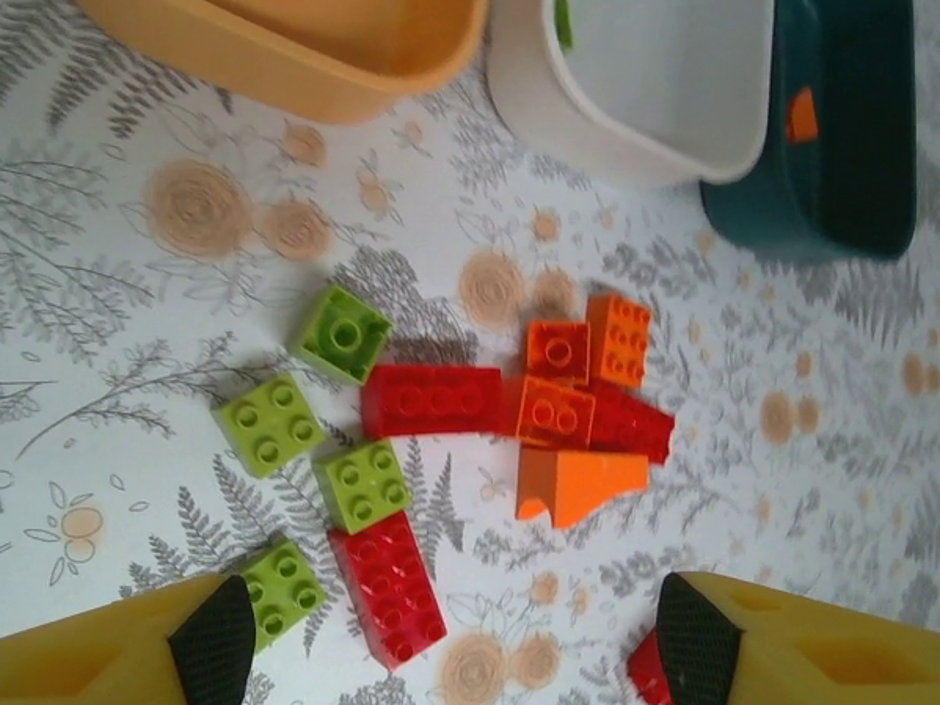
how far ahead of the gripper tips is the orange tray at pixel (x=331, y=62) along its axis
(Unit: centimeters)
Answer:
Roughly 16.8 cm.
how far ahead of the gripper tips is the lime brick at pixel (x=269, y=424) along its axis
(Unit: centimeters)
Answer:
Roughly 13.9 cm.
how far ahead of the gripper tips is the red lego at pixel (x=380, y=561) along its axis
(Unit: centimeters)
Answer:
Roughly 13.2 cm.
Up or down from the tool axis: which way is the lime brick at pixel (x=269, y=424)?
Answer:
You'd move down.
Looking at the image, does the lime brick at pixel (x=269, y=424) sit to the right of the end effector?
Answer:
No.
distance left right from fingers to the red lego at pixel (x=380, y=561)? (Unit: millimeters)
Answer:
It comes to 29 mm to the left.
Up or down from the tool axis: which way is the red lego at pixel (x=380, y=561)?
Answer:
Move the gripper down.
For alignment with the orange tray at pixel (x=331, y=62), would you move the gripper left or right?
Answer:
From what I can see, left.
